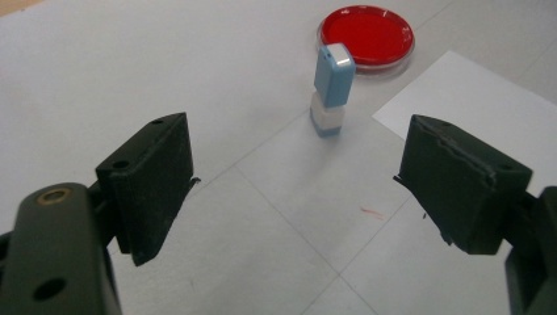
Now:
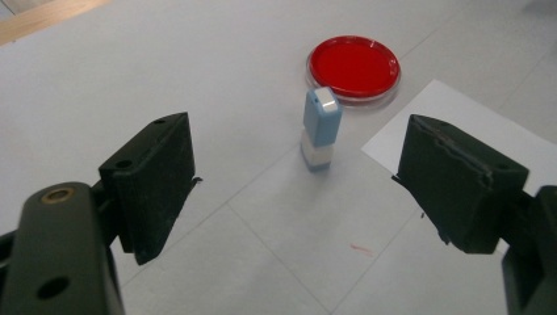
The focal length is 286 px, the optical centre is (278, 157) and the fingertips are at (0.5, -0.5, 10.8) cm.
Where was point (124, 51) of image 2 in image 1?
[132, 20]
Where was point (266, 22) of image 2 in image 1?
out of view
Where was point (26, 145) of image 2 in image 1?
[35, 107]
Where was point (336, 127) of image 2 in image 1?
[349, 88]
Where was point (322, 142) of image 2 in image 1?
[333, 102]
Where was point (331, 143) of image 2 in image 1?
[343, 104]
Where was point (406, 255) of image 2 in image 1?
[418, 219]
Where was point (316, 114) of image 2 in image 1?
[328, 70]
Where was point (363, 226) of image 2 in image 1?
[373, 190]
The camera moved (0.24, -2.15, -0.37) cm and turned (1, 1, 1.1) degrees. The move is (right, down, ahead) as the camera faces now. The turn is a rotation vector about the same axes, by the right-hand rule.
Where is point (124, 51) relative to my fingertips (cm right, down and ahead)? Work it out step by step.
Match in image 1: (132, 20)
Lens distortion: small
Without the rotation = (132, 20) rotated by (-1, -1, -1.1) degrees = (124, 28)
Parallax in y = 28 - 51 = -23 px
Pixels from centre = 28 - 157 = -129 px
Depth = (focal length * move down - pixels from centre * move ahead) / parallax = (286 * (-2.15) - (-129) * (-0.37)) / (-23) = (-614.9 - 47.73) / (-23) = -662.63 / (-23) = 28.8 cm
Right of the camera ~ -15.7 cm
Down from the camera ~ -10.8 cm
From the fingertips = (right, down, depth) - fingertips = (-15.7, -10.8, 28.8) - (0.5, -0.5, 10.8) = (-16.2, -10.3, 18.0) cm
Would closing now pinch that exact spot? no
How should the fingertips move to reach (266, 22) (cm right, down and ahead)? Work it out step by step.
Match in image 1: out of view, so can't triangulate
Depth ~ 30.0 cm
Right of the camera = (x - centre x) * depth / focal length = (266 - 278) * 30.0 / 286 = -1.3 cm
Down from the camera = (y - centre y) * depth / focal length = (22 - 157) * 30.0 / 286 = -14.2 cm
From the fingertips = (right, down, depth) - fingertips = (-1.3, -14.2, 30.0) - (0.5, -0.5, 10.8) = (-1.8, -13.7, 19.2) cm
Would closing now pinch that exact spot? no
